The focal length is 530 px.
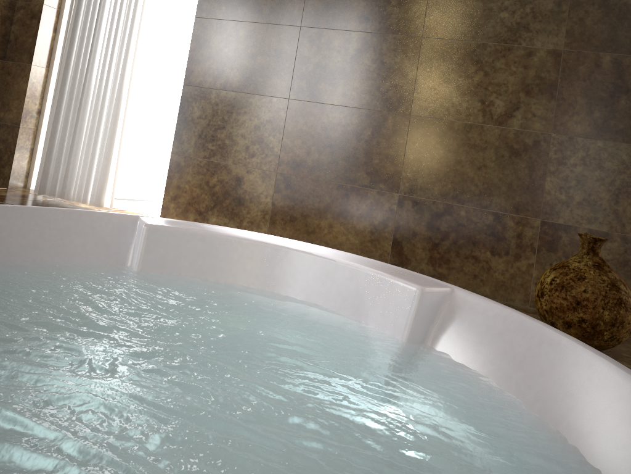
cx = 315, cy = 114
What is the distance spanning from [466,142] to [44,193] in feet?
7.22

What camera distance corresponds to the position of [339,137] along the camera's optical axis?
8.12ft

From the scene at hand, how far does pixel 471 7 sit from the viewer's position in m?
2.36

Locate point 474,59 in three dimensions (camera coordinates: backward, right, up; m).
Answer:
(-2.33, 0.70, 0.24)

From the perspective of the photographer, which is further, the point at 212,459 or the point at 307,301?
the point at 307,301

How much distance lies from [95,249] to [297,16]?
147cm

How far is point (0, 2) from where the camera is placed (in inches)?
119

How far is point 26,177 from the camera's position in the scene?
3120 millimetres

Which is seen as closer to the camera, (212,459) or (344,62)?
(212,459)

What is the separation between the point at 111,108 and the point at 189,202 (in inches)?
26.1

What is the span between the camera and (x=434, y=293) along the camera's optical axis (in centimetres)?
132

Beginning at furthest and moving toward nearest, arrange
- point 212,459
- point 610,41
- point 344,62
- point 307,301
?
1. point 344,62
2. point 610,41
3. point 307,301
4. point 212,459

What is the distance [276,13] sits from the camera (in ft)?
8.65

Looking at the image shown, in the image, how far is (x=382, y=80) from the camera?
8.01ft

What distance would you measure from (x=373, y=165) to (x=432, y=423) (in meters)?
1.54

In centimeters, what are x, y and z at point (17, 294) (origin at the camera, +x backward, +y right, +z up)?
(-117, -65, -40)

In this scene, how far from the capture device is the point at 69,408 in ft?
2.51

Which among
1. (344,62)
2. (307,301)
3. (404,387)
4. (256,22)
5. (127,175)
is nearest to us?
(404,387)

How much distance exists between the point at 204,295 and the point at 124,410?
0.60m

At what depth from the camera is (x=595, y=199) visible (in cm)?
214

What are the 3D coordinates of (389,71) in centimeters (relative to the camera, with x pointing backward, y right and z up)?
(-244, 34, 20)

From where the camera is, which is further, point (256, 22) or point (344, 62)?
point (256, 22)

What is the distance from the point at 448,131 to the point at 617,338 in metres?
1.19
